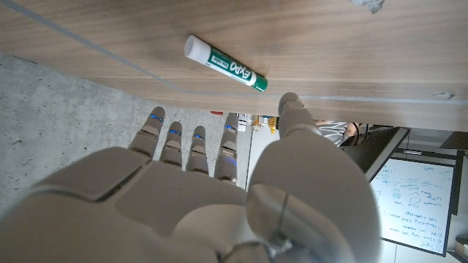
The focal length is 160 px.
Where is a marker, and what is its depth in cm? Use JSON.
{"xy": [200, 52], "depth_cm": 14.8}
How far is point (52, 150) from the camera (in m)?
0.341
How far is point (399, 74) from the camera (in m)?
0.169
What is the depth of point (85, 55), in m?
0.228
